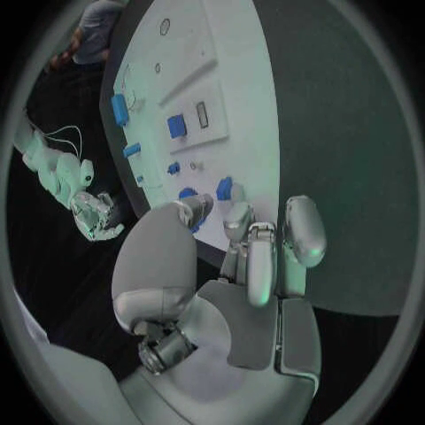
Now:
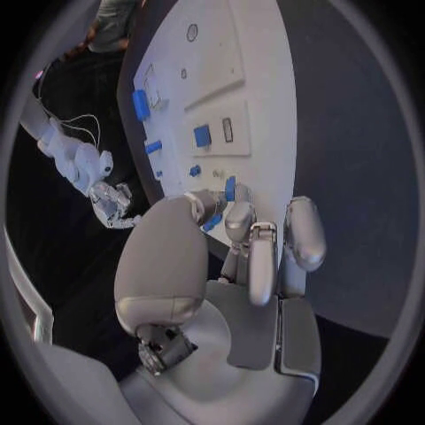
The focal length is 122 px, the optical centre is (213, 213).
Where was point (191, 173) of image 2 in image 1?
[170, 172]
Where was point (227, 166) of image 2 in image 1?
[205, 156]
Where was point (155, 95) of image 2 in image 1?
[131, 95]
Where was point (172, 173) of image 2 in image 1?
[152, 175]
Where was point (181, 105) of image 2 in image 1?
[157, 100]
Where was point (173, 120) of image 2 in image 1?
[149, 118]
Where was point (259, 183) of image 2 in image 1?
[241, 168]
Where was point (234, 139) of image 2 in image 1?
[209, 123]
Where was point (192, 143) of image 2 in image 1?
[168, 137]
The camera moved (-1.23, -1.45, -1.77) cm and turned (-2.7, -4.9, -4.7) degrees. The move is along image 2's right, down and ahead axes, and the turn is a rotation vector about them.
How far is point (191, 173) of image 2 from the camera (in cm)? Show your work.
In image 1: (170, 172)
Lens distortion: too large to triangulate
Depth ≈ 21.4 cm
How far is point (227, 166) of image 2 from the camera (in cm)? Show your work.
In image 1: (205, 156)
Lens distortion: too large to triangulate
Depth ≈ 17.2 cm
